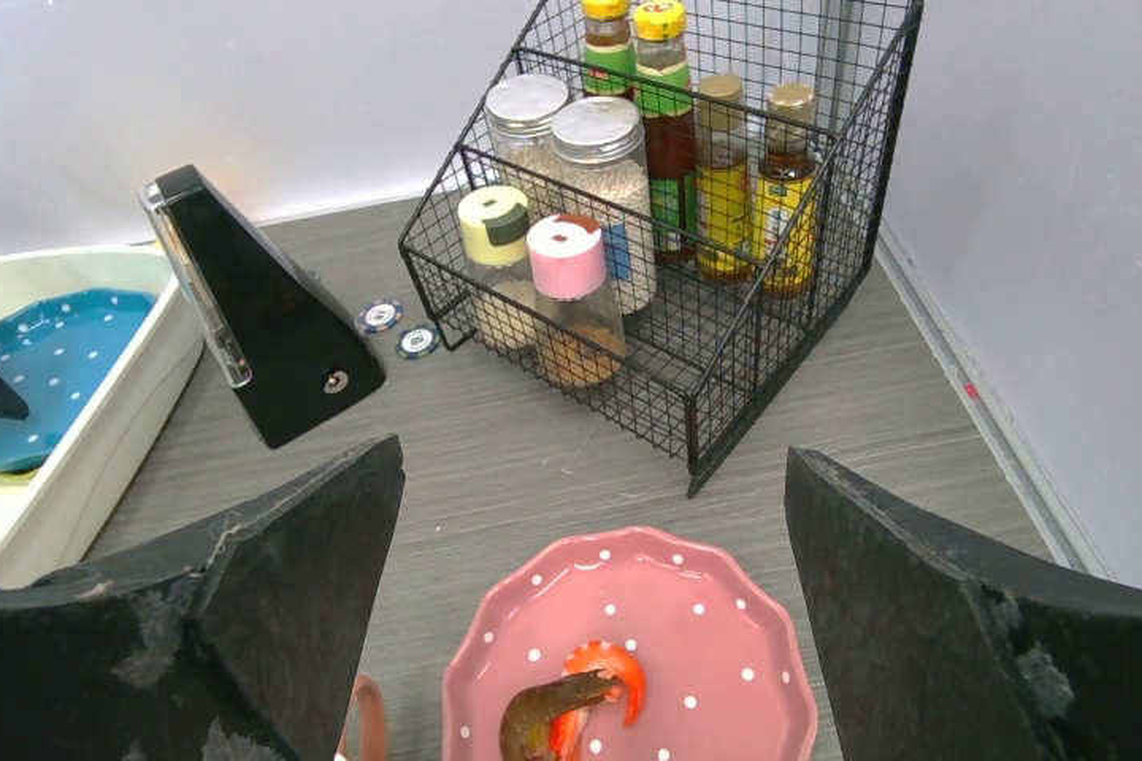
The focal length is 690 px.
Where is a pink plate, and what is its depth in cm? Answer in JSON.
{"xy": [635, 587], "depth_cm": 41.1}
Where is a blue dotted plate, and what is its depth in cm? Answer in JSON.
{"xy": [54, 344], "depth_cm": 60.1}
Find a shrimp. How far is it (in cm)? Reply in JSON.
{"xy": [601, 658], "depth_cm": 37.3}
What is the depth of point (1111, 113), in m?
0.370
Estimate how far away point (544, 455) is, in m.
0.495
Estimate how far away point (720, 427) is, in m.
0.481
